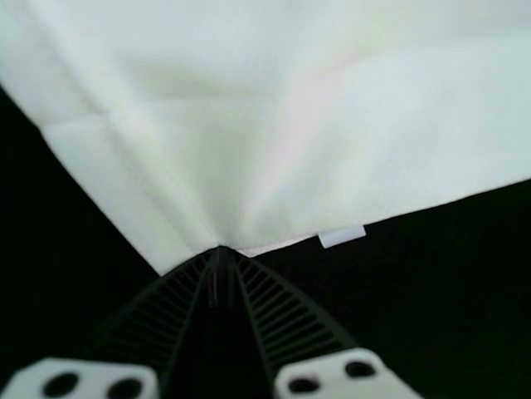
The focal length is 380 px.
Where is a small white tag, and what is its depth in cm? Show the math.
Position in the image: (334, 237)
Endpoints: (320, 241), (363, 228)
Size in the image = sqrt((363 - 320)^2 + (241 - 228)^2) = 45 px
Real size: about 1.8 cm
Distance = focal length * real size / size in the image = 380 * 1.8 / 45 = 15.2 cm
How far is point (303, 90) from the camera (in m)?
0.141
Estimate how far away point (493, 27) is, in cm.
14.4
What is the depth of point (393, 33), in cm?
14.2
